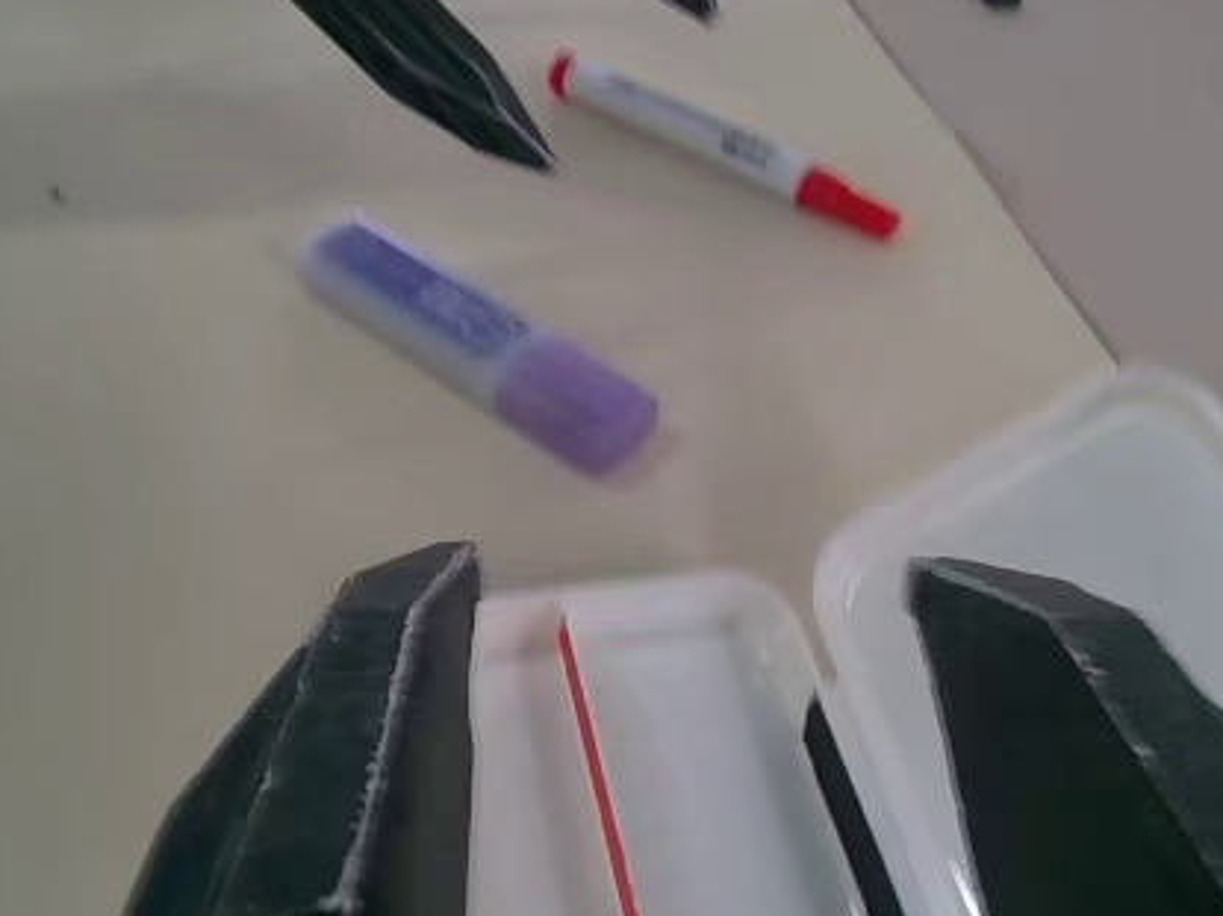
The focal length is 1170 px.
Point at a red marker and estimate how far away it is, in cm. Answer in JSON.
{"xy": [785, 172], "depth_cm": 35.7}
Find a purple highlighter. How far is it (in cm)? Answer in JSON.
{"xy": [517, 369], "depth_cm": 28.5}
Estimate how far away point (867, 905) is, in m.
0.212
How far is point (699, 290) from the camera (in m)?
0.334
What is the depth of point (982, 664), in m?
0.089
